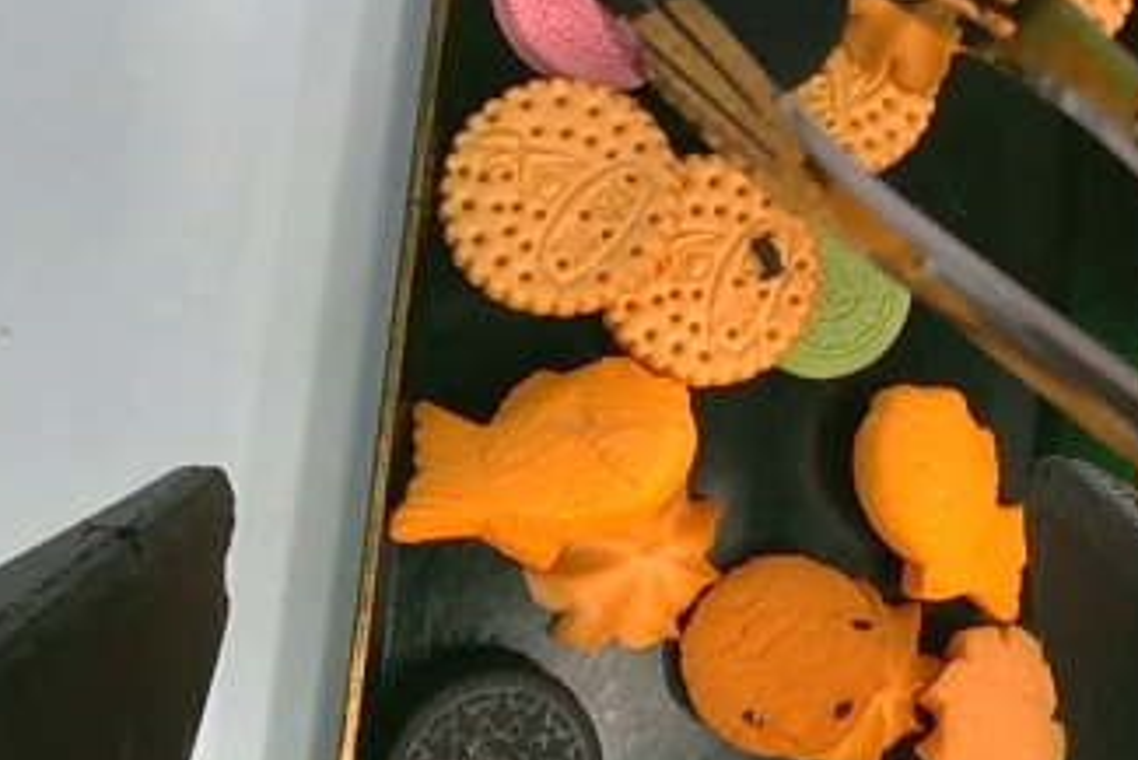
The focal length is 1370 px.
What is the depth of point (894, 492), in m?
0.297
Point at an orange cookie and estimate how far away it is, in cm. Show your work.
Position in the image: (554, 208)
Opposite edges: (539, 314), (578, 82)
Apparent span = √((578 - 539)² + (314 - 82)²) = 235 px
True span ≈ 4.7 cm
Depth = focal length · true span / apparent span = 1370 · 4.7 / 235 = 27.4 cm
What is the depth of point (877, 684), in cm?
29.1
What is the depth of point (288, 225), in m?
0.269
